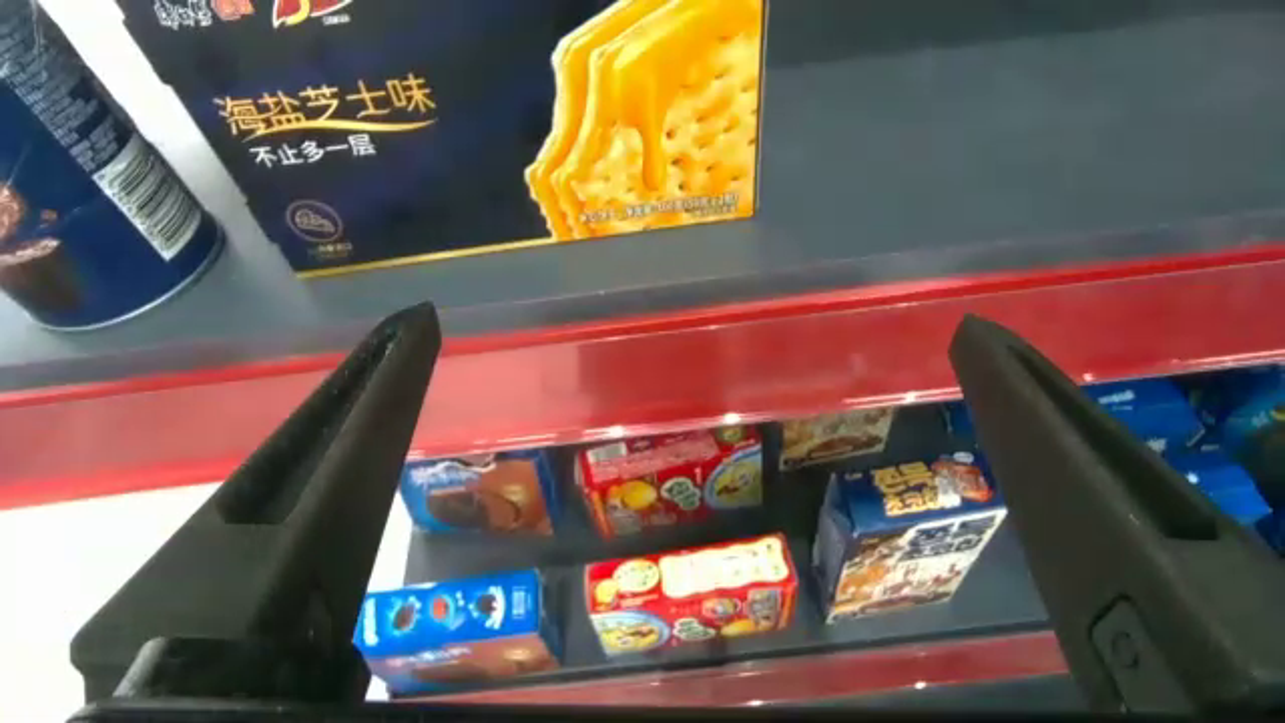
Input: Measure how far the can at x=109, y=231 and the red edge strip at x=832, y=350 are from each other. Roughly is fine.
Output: 232 mm
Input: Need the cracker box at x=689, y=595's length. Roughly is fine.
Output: 145 mm
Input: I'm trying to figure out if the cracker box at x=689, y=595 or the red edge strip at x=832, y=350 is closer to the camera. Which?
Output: the red edge strip
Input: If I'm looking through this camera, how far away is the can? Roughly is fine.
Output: 206 mm
